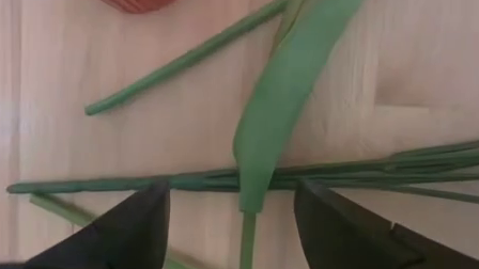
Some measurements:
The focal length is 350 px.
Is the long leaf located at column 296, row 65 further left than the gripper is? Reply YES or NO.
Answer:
NO
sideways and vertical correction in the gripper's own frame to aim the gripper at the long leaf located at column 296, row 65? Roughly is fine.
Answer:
2cm to the right / 4cm up
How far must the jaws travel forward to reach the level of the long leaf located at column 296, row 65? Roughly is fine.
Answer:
2cm
